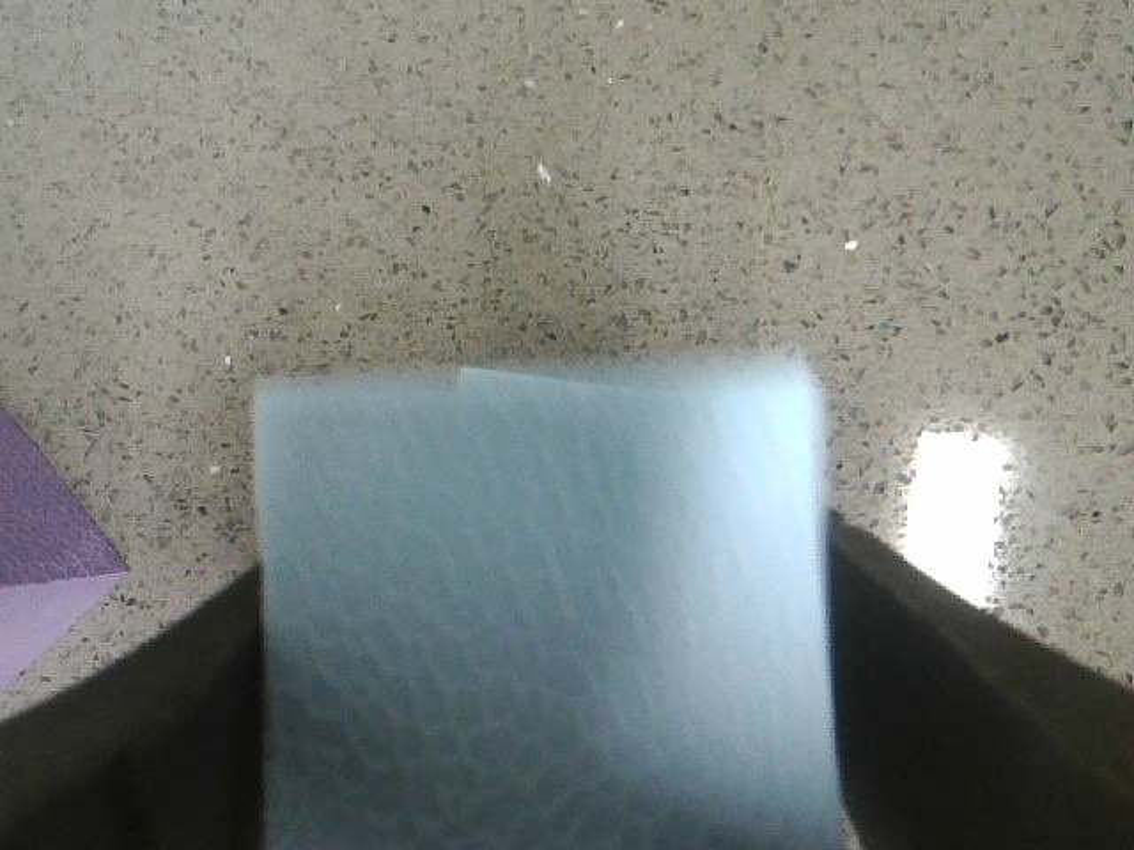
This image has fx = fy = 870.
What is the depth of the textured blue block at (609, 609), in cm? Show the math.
True size ≈ 5.4 cm
Opposite edges: (265, 616), (824, 606)
Size in the image = √((824 - 265)² + (616 - 606)²) = 559 px
Distance = focal length · true size / size in the image = 870 · 5.4 / 559 = 8.4 cm
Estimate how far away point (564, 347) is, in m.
0.22
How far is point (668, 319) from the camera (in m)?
0.21
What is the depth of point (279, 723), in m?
0.09
